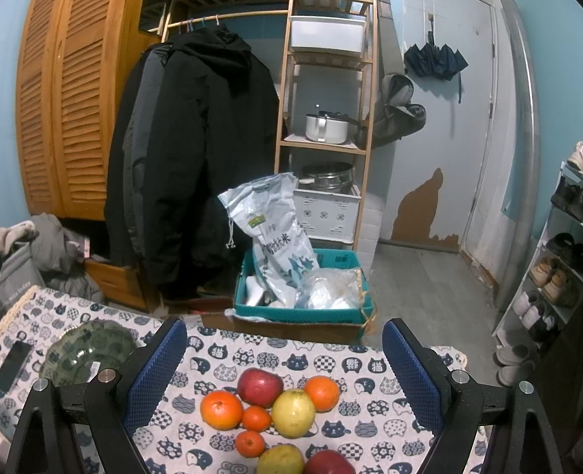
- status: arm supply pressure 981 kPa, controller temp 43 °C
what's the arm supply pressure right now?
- 981 kPa
- How far away does the point at (87, 355) sit from the point where this was shot?
- 39.8 cm
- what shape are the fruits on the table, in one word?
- round
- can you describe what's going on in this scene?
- it's a cluttered room seen over a table with a patterned cloth, with some round fruit or veg sitting between two gripper fingers. behind the table there are dark jackets hanging up, a wooden shelf with pots and containers, and a bin holding plastic bags. a rack of shoes stands off to the right.
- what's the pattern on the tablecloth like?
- it's white with lots of little dark owl-like figures and other small motifs.
- How much extra distance from the camera does the surface at (93, 169) have compared with the teal box at (301, 312)?
- 10.1 cm
